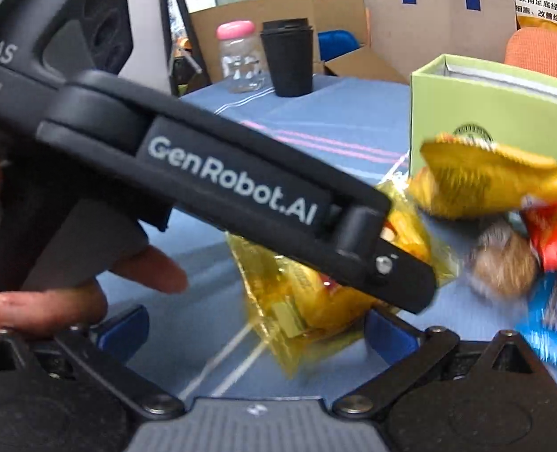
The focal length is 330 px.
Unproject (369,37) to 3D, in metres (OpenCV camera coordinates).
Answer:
(0.264, -0.535, 0.807)

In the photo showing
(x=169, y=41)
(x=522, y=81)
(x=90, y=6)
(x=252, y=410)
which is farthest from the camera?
(x=169, y=41)

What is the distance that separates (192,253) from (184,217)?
0.158ft

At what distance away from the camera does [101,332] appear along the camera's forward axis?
0.284ft

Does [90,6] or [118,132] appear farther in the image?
[90,6]

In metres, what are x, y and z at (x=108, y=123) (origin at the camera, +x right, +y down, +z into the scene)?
(-0.034, -0.021, 0.059)

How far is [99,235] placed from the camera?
106 millimetres

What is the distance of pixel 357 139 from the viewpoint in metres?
0.34

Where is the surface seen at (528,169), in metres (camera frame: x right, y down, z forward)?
(0.125, -0.028, 0.129)

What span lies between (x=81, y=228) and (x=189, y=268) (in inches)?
4.41

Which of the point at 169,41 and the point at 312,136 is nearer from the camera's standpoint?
the point at 312,136

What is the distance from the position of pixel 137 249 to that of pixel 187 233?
0.12m

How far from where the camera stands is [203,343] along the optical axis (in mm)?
162

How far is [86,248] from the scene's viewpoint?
10.4 cm

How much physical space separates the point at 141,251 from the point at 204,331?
2.66 inches

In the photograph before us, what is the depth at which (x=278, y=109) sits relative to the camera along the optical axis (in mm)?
454

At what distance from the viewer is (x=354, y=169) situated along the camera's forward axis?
11.35 inches

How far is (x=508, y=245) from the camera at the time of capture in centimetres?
15.0

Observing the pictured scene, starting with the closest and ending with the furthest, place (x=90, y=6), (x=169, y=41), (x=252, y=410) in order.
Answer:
(x=252, y=410) < (x=90, y=6) < (x=169, y=41)

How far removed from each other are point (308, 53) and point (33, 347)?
0.52 meters

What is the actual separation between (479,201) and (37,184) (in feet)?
0.66

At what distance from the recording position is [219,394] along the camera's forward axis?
0.14 metres

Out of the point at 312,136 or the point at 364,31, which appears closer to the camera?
the point at 312,136
